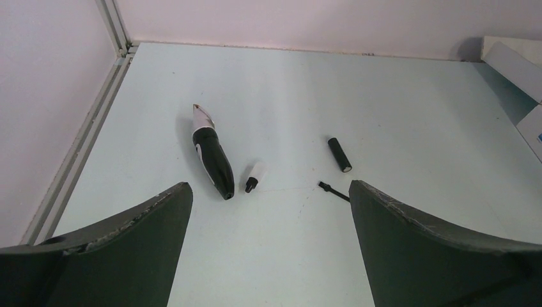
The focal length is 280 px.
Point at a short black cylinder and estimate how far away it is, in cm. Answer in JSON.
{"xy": [341, 159], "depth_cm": 47.2}
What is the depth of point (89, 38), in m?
0.554
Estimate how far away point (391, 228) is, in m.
0.097
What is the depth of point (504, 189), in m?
0.482
